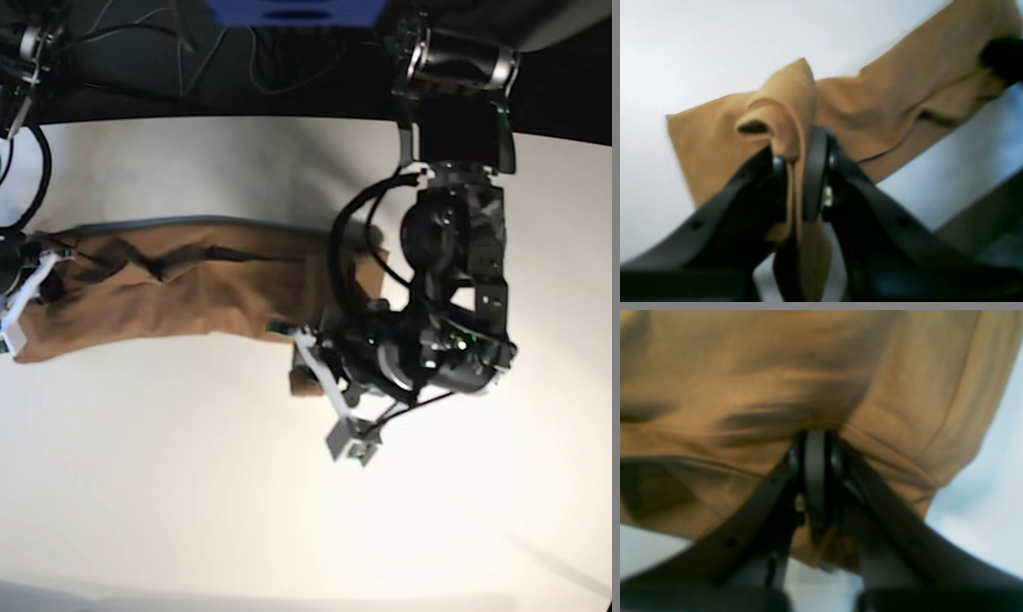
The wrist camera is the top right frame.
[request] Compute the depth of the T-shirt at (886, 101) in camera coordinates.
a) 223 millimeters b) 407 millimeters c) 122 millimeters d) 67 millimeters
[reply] a)
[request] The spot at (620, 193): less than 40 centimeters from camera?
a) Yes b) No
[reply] a)
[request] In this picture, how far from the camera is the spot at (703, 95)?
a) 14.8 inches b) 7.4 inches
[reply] b)
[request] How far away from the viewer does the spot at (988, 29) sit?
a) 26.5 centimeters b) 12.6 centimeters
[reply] a)
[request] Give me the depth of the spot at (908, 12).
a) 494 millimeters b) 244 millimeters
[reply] b)
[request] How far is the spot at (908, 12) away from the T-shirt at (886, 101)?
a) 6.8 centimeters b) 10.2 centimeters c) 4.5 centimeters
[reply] b)
